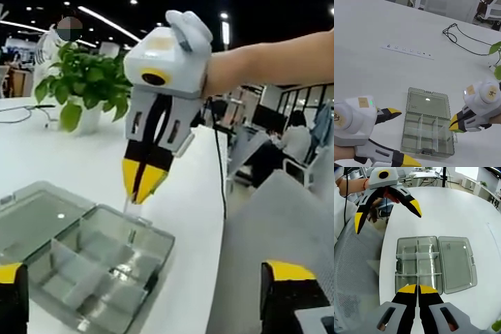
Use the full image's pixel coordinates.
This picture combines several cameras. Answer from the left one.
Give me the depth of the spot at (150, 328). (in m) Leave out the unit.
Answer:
0.184
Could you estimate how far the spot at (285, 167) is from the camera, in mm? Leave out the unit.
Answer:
2324
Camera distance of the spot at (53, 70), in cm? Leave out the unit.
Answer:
61.5
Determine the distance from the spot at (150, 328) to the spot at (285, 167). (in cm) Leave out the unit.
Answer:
257.3
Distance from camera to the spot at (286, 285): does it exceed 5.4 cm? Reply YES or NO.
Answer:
YES
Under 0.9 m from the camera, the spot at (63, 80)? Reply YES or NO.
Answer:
YES
